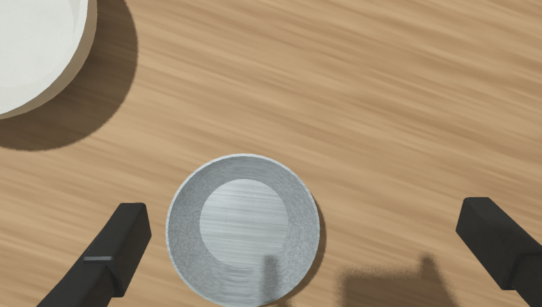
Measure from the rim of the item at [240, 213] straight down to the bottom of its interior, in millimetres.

approx. 23 millimetres

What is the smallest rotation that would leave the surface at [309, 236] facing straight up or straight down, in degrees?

approx. 60°

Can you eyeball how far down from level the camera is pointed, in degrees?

approx. 86°

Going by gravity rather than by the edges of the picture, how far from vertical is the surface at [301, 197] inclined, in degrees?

approx. 31°

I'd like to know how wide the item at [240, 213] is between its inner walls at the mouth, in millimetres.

approx. 85 millimetres

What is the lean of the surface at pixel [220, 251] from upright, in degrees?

approx. 90°

